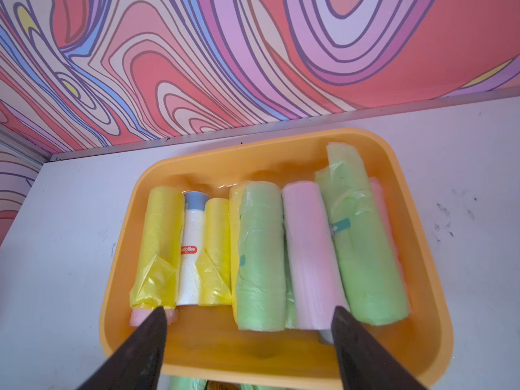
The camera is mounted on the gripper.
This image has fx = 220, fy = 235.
If the gripper were to line up with the pale green roll at (370, 272), would it shift left or right?
Answer: Right.
How far do I need to slide sideways to line up with the red label?
Answer: Left: 8.7 cm.
left or right for the shallow orange-yellow plastic storage box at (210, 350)
Answer: Left.
how far forward along the gripper's pointing direction is the red label relative to the finger tips
Answer: Approximately 17.3 cm.
Measured only along the gripper's pointing direction, how far away from the fingertips is the pale green roll at (370, 272)?
Answer: Approximately 8.1 cm.
